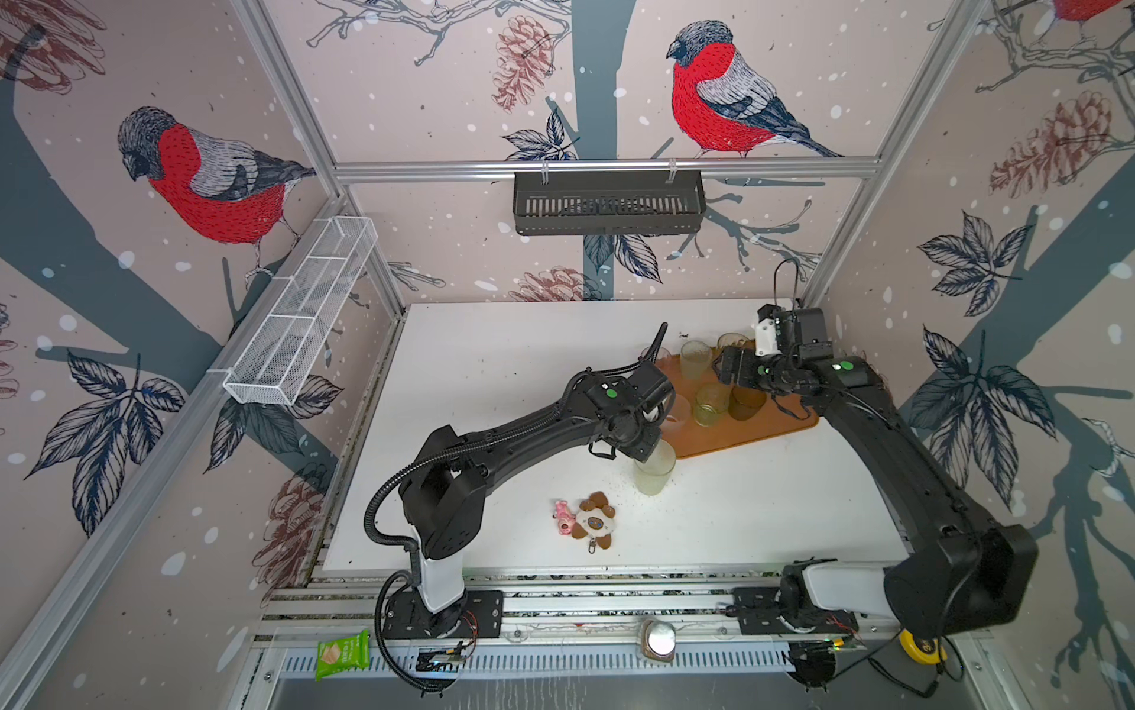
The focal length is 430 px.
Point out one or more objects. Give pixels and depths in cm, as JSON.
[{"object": "bright green clear glass", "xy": [711, 404], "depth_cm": 99.9}, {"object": "pale green textured glass", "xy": [695, 355], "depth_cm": 105.8}, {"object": "pink small toy", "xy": [566, 519], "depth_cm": 81.4}, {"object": "brown flower plush keychain", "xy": [594, 516], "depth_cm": 82.2}]
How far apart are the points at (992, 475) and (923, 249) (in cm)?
41.6
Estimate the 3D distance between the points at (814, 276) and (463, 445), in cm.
109.9
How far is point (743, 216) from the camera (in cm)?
106.5
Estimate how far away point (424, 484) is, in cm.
48.3
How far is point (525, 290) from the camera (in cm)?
123.9
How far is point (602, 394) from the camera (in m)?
0.591
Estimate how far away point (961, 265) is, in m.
0.741
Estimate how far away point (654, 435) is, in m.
0.727
